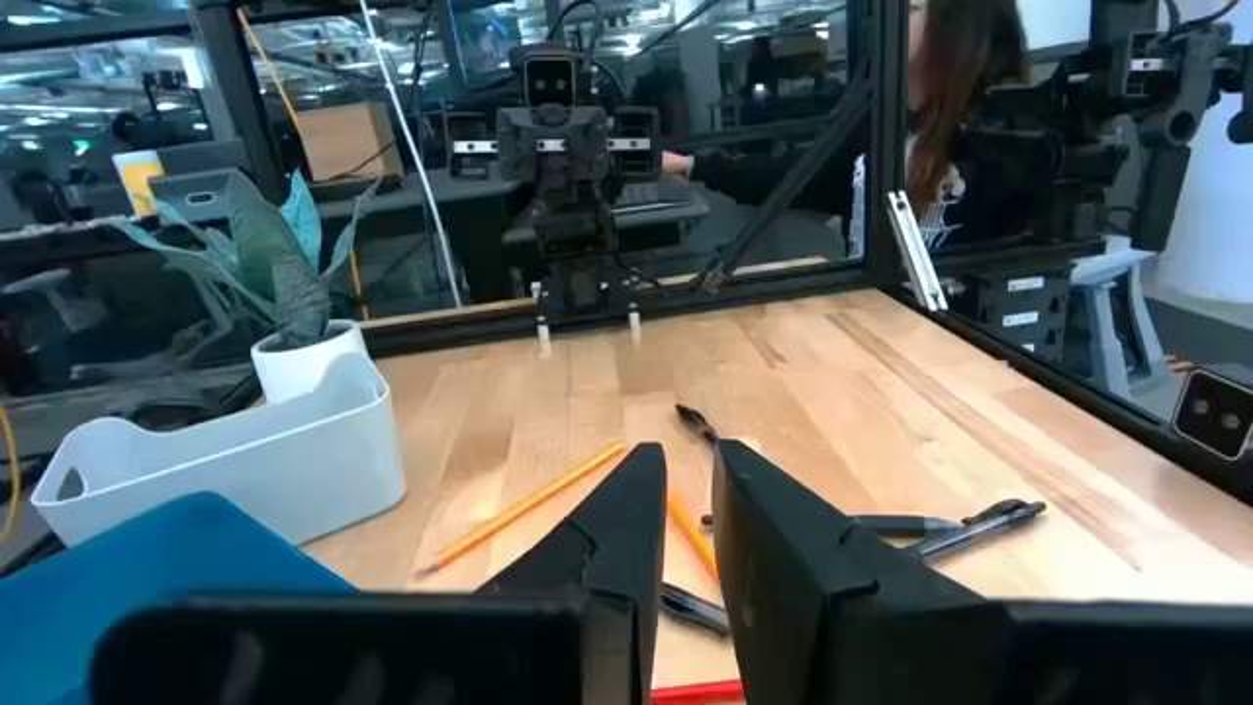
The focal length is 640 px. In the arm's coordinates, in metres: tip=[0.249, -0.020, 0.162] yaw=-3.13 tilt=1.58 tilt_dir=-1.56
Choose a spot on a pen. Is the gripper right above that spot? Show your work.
Pen: pixel (975, 529)
Where the gripper would land: below the picture
Gap right in the picture ≈ 0.154 m
Gap up in the picture ≈ 0.192 m
Picture right, in the arm's axes = (cos(yaw), sin(yaw)) = (cos(-3.13), sin(-3.13)) = (-1.000, -0.012)
Picture up, in the arm's axes = (-sin(yaw), cos(yaw)) = (0.012, -1.000)
Move = gap right × picture right + gap up × picture up = 0.154 × (-1.000, -0.012) + 0.192 × (0.012, -1.000) = (-0.152, -0.194) m
New position = tip + move = (0.249, -0.020) + (-0.152, -0.194) = (0.097, -0.214) m
Length of the move = √((-0.152)² + (-0.194)²) = 0.246 m
Lined up (within 0.02 m)? 0.246 ≥ 0.02, so no
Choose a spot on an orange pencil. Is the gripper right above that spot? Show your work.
Orange pencil: pixel (521, 504)
Where the gripper would land: below the picture
Gap right in the picture ≈ -0.107 m
Gap up in the picture ≈ 0.269 m
Picture right, in the arm's axes = (cos(yaw), sin(yaw)) = (cos(-3.13), sin(-3.13)) = (-1.000, -0.012)
Picture up, in the arm's axes = (-sin(yaw), cos(yaw)) = (0.012, -1.000)
Move = gap right × picture right + gap up × picture up = -0.107 × (-1.000, -0.012) + 0.269 × (0.012, -1.000) = (0.110, -0.268) m
New position = tip + move = (0.249, -0.020) + (0.110, -0.268) = (0.359, -0.288) m
Length of the move = √(0.110² + (-0.268)²) = 0.290 m
Lined up (within 0.02 m)? 0.290 ≥ 0.02, so no
